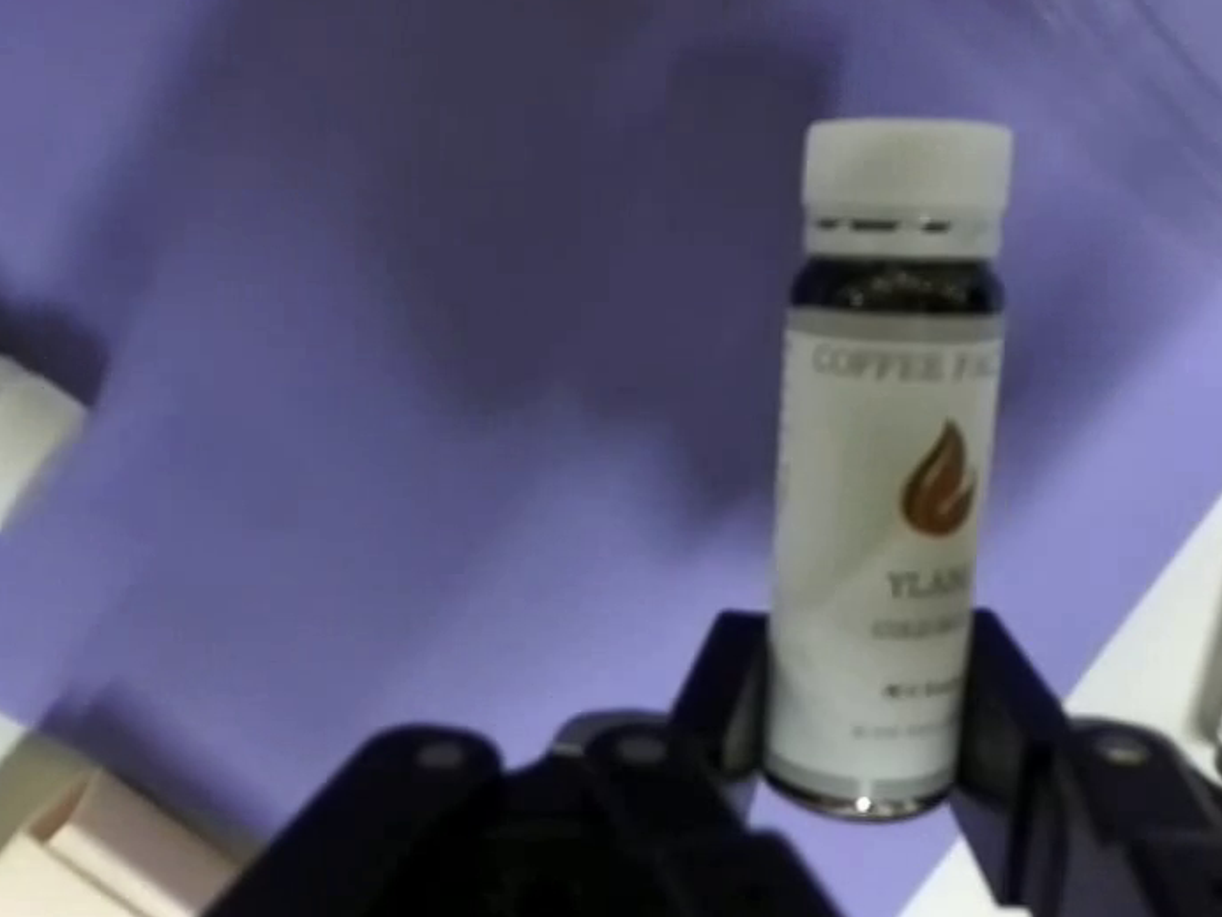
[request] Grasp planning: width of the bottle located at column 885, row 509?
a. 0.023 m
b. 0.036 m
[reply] a
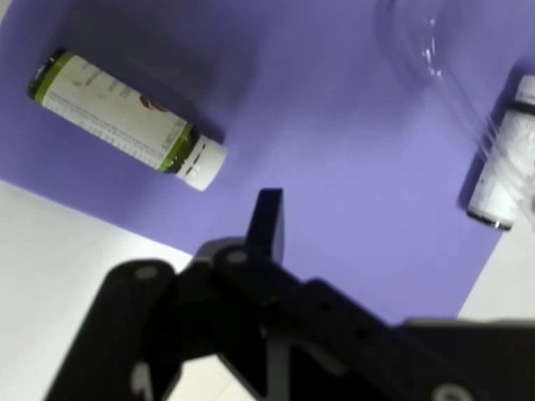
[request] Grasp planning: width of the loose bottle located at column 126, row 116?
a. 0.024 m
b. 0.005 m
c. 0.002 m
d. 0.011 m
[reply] a
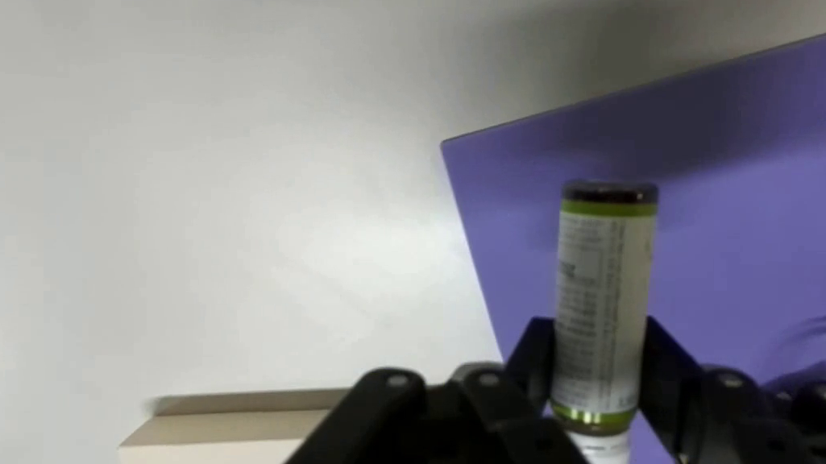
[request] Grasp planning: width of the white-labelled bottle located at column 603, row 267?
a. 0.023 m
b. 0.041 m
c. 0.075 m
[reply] a
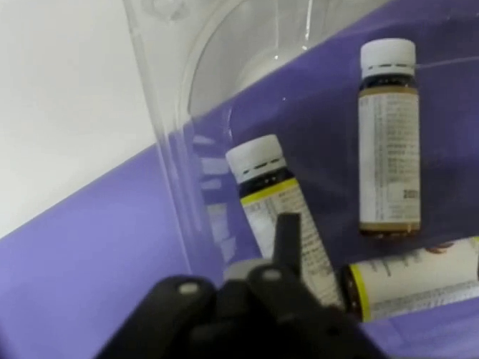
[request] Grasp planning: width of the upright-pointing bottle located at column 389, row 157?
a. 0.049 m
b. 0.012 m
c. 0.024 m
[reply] c
